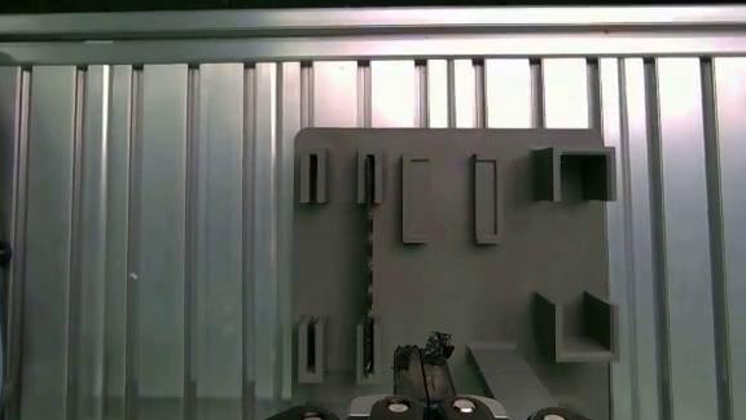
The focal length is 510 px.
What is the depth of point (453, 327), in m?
0.337
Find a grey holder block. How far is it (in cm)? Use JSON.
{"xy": [573, 332], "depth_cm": 33.0}
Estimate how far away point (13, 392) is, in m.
0.343
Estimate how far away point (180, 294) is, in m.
0.346
